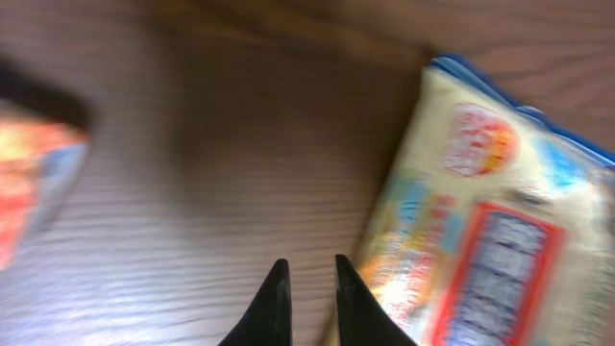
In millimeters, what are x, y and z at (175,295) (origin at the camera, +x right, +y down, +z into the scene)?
(-63, 60, 151)

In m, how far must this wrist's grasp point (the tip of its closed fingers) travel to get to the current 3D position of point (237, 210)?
0.078

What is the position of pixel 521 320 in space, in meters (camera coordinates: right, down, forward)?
(0.112, 0.077, 0.160)

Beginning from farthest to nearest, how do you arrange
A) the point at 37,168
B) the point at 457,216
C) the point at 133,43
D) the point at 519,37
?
the point at 519,37 → the point at 457,216 → the point at 133,43 → the point at 37,168

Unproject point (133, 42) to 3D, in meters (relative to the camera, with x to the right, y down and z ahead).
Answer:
(-0.078, -0.058, 0.140)

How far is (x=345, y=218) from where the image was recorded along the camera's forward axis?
19.0 cm

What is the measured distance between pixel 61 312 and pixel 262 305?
0.391 ft

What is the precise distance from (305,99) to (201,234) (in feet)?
0.300

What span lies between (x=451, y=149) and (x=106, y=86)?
16.7 centimetres

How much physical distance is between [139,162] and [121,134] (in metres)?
0.015

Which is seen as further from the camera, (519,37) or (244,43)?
(519,37)

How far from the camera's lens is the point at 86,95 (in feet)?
0.437

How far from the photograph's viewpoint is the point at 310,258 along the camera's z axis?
18.1 cm

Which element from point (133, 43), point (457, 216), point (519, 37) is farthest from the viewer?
point (519, 37)

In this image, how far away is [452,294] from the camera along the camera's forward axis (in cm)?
16.4

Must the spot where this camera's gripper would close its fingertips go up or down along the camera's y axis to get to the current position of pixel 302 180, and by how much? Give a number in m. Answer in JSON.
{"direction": "up", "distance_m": 0.030}

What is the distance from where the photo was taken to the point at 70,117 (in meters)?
0.131

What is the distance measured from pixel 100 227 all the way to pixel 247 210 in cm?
6.7

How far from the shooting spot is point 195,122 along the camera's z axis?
152 mm

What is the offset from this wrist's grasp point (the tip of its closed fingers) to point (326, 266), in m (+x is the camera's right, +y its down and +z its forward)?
(0.013, 0.022, 0.091)

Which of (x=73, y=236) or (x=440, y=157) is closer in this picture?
(x=73, y=236)

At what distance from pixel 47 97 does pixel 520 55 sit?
1.049ft

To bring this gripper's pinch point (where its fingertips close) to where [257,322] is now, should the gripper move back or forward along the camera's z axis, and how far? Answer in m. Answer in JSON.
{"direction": "back", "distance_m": 0.033}

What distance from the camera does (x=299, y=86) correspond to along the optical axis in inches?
6.87

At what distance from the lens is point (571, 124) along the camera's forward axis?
0.956 feet

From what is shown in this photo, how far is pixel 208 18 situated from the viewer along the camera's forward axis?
15.3 cm
